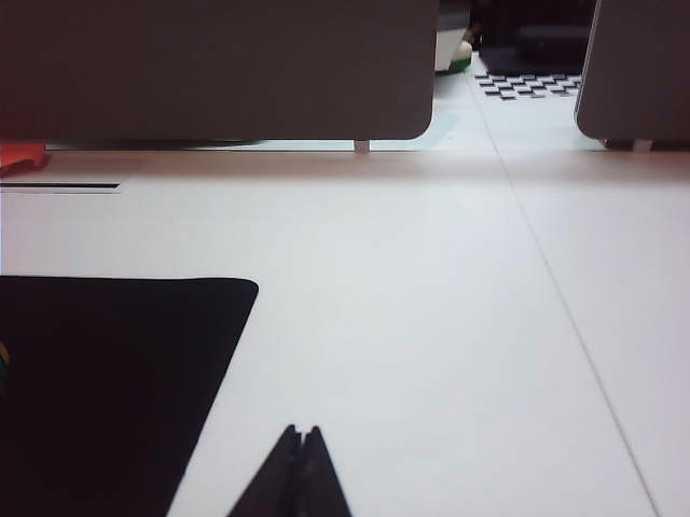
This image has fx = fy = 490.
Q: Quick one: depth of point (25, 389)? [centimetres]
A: 35.4
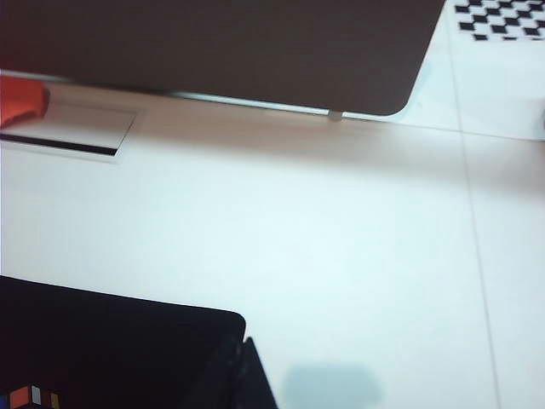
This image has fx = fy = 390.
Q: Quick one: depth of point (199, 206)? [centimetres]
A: 53.3
